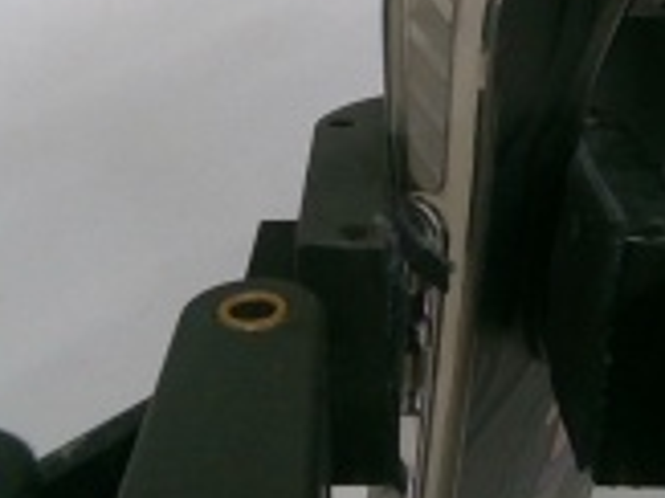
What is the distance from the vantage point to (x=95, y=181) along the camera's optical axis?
264mm

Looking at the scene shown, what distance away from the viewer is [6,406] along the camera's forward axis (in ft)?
0.745

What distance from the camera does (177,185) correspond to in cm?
26.8

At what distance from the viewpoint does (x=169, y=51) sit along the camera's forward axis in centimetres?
29.4

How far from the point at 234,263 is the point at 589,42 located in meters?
0.185

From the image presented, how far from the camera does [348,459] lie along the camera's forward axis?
0.085m

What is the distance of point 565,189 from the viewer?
0.290 ft

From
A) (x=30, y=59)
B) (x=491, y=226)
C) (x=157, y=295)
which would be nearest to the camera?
(x=491, y=226)

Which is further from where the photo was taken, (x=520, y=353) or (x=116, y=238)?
(x=116, y=238)

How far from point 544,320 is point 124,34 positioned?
23.2 centimetres

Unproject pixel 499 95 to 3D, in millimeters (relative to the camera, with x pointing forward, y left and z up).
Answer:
(75, -14, 13)

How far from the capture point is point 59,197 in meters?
0.259

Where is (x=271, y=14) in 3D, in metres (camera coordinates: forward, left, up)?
(0.312, 0.022, 0.084)

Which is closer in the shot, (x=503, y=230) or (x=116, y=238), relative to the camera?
(x=503, y=230)

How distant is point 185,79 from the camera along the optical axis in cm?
29.0

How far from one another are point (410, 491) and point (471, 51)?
45 millimetres

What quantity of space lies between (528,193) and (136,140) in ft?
0.680

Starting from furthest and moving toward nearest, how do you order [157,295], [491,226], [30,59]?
[30,59], [157,295], [491,226]

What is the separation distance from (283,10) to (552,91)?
24.6 cm

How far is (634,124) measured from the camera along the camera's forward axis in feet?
0.318

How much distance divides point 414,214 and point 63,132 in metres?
0.211

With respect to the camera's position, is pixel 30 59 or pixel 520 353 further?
pixel 30 59

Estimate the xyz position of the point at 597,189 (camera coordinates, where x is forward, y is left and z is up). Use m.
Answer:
(0.082, -0.025, 0.006)
